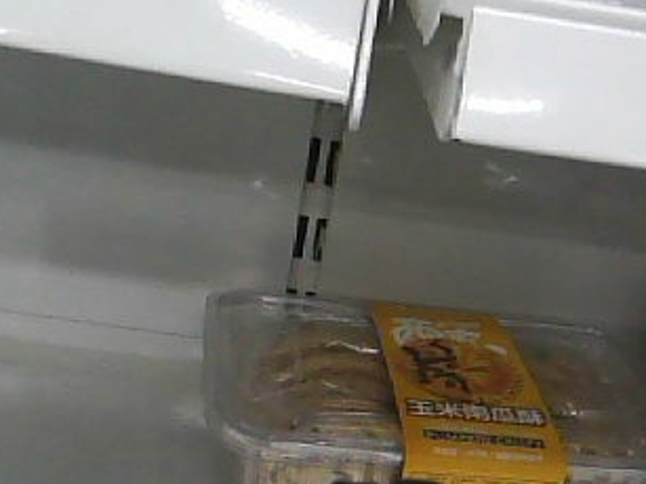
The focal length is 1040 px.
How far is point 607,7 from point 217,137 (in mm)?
403

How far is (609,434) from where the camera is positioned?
1.560 ft

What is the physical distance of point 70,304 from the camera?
64.9 cm

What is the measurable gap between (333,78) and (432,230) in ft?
1.290

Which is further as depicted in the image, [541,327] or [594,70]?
[541,327]

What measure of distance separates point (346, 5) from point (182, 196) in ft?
1.295

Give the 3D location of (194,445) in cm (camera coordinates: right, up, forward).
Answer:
(-7.1, -11.4, 58.3)

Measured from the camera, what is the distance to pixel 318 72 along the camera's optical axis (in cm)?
24.0

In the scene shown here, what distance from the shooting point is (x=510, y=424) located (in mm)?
460

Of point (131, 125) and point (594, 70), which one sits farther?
point (131, 125)

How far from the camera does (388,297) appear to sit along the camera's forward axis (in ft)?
2.116

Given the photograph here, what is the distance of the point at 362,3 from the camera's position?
0.239m

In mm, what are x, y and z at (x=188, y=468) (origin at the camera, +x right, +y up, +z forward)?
(-72, -123, 563)

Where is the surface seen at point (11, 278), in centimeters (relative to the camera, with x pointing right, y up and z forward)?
(-18.7, -2.3, 64.4)

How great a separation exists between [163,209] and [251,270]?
2.52 inches

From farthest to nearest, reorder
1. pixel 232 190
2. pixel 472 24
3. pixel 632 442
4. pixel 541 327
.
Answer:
pixel 232 190 > pixel 541 327 > pixel 632 442 > pixel 472 24

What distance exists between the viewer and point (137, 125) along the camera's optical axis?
23.93 inches

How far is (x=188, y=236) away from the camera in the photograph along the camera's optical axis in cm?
63.3

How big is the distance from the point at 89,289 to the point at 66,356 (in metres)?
0.044

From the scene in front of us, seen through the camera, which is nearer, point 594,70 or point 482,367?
point 594,70

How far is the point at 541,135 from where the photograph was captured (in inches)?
8.66

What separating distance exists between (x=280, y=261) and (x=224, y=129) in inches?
3.47

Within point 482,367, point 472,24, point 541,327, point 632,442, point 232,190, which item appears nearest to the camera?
point 472,24
